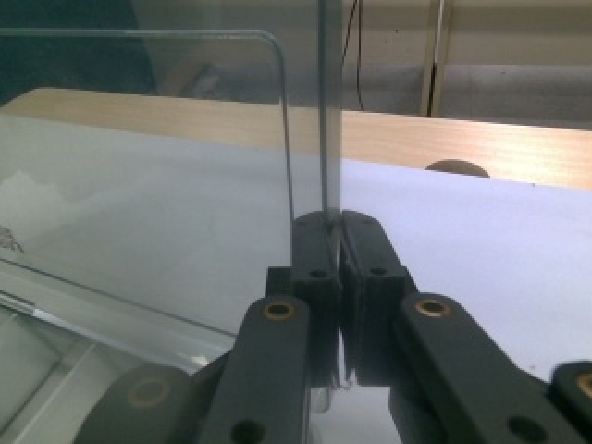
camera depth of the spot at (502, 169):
30.4 cm
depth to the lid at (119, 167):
14.5 cm
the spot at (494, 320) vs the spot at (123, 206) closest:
the spot at (123, 206)
